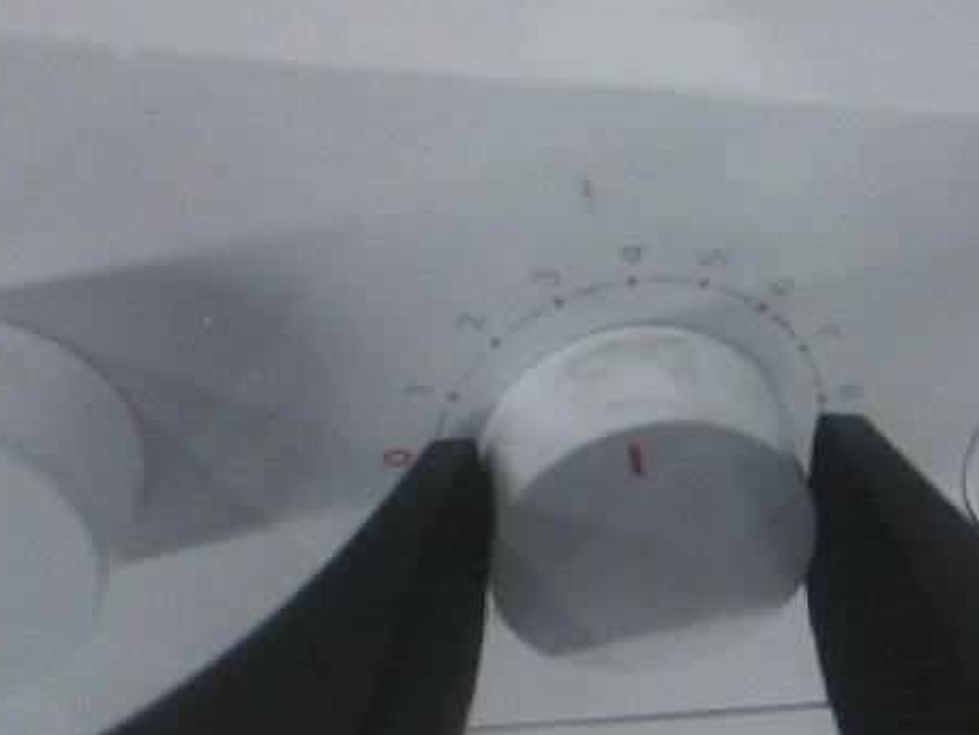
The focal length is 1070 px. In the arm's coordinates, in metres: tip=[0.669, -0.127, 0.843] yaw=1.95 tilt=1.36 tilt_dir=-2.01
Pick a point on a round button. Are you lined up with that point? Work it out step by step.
Round button: at (654, 528)
Where the gripper would land if it went straight down: (627, 504)
Gap right in the image ≈ 0.009 m
Gap up in the image ≈ -0.005 m
Image right, in the arm's axes = (cos(yaw), sin(yaw)) = (cos(1.95), sin(1.95)) = (-0.370, 0.929)
Image up, in the arm's axes = (-sin(yaw), cos(yaw)) = (-0.929, -0.370)
Move = gap right × image right + gap up × image up = 0.009 × (-0.370, 0.929) + (-0.005) × (-0.929, -0.370) = (0.001, 0.010) m
Goal = tip + move = (0.669, -0.127) + (0.001, 0.010) = (0.670, -0.117) m
Distance to move = √(0.001² + 0.010²) = 0.010 m
Lined up (within 0.02 m)? 0.010 < 0.02, so yes
